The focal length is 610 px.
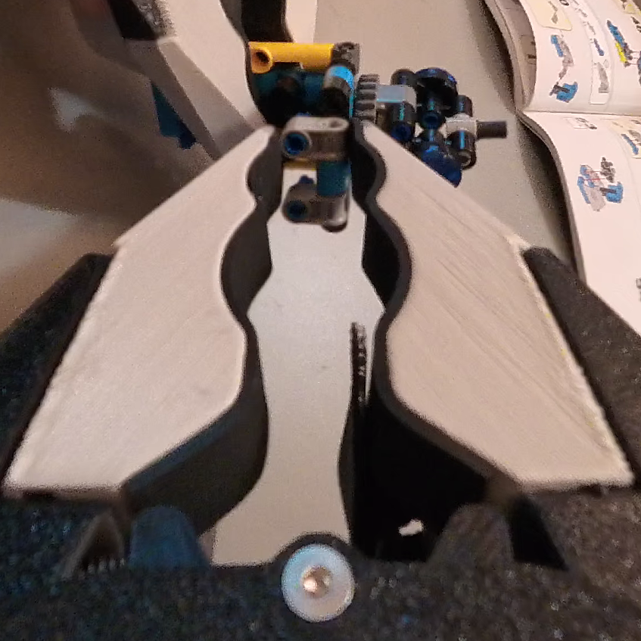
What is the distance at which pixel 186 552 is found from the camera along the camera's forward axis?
0.207 feet

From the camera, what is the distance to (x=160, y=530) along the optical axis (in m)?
0.064

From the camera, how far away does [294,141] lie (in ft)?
0.442

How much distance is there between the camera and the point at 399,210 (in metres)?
0.102

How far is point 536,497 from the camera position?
2.65 inches

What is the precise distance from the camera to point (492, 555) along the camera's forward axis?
6.2 centimetres
